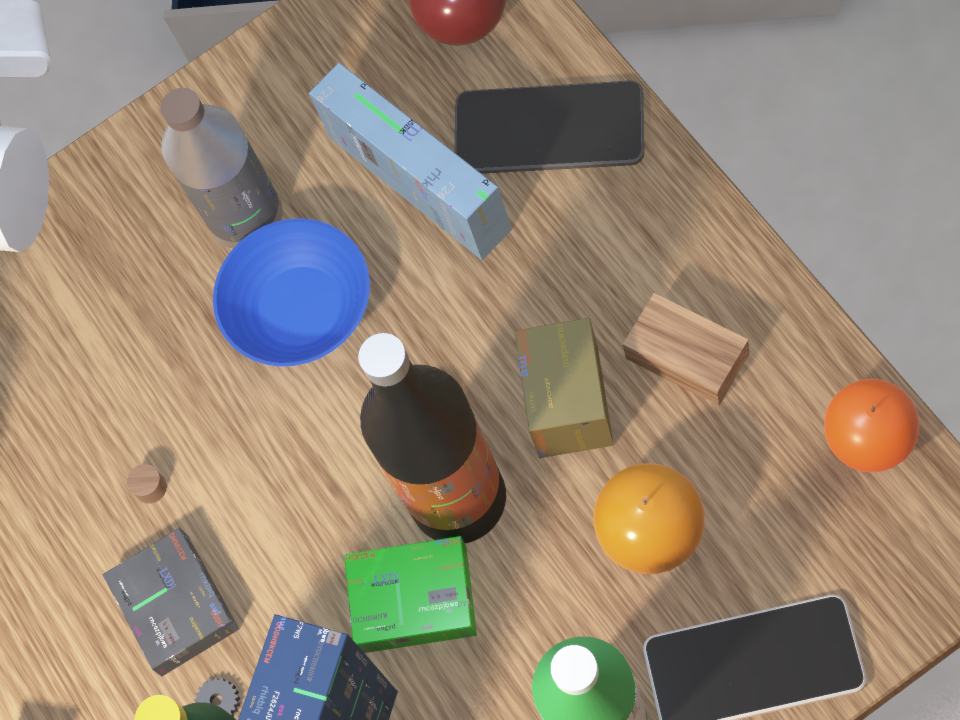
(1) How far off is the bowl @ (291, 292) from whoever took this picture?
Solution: 5.5ft
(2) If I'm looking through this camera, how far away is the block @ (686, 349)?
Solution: 5.2ft
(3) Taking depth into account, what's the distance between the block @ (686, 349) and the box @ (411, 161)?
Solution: 0.9ft
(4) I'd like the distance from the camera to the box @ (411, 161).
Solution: 5.3ft
